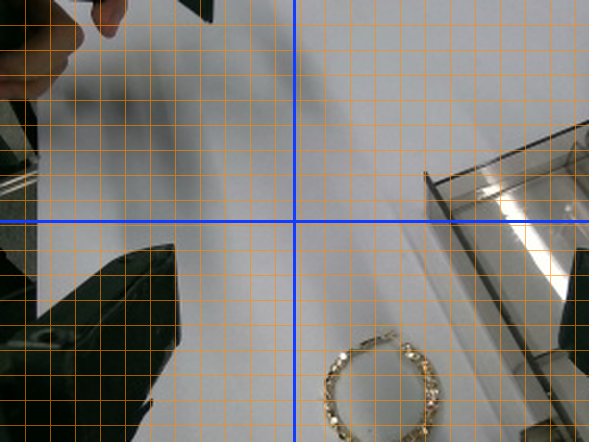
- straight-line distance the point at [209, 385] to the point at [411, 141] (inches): 5.9
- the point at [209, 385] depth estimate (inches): 7.3
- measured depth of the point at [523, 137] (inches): 8.3
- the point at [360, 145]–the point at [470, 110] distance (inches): 2.3
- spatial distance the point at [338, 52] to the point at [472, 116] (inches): 3.6
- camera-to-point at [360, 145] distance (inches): 9.1
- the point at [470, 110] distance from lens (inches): 9.0
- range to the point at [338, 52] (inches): 10.7
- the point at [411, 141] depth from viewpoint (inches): 8.9
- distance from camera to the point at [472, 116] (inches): 8.9
